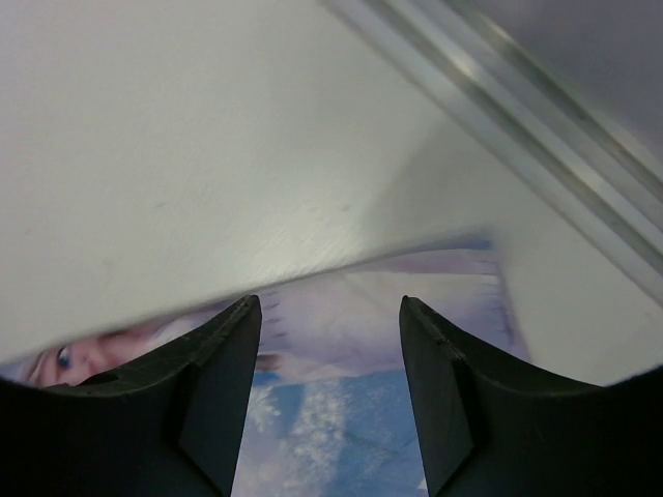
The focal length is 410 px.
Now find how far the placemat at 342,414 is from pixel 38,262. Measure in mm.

262 millimeters

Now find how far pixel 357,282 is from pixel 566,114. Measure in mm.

162 millimeters

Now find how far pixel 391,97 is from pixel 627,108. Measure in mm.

132 millimeters

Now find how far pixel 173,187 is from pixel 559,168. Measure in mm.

252 millimeters

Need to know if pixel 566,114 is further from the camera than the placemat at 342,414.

no

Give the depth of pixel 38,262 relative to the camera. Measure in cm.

31.7 centimeters

